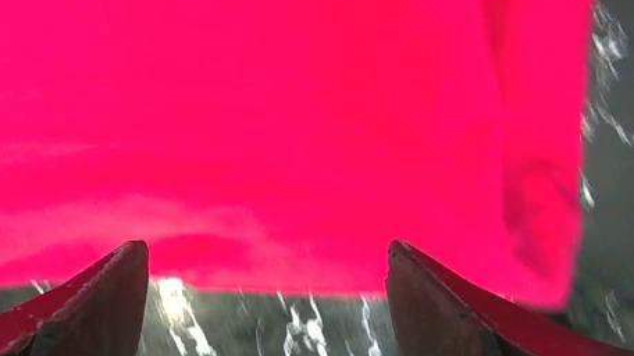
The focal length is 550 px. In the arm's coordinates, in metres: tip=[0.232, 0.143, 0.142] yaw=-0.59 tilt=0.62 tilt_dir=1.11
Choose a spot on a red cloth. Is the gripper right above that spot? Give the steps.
Red cloth: at (275, 61)
Where the gripper would land: (291, 160)
Error right in the picture ≈ -0.006 m
Error up in the picture ≈ 0.047 m
Picture right, in the arm's axes = (cos(yaw), sin(yaw)) = (cos(-0.59), sin(-0.59)) = (0.831, -0.556)
Picture up, in the arm's axes = (-sin(yaw), cos(yaw)) = (0.556, 0.831)
Move = error right × picture right + error up × picture up = -0.006 × (0.831, -0.556) + 0.047 × (0.556, 0.831) = (0.021, 0.042) m
New position = tip + move = (0.232, 0.143) + (0.021, 0.042) = (0.253, 0.185) m
Length of the move = √(0.021² + 0.042²) = 0.047 m
Lined up (within 0.02 m)? 0.047 ≥ 0.02, so no
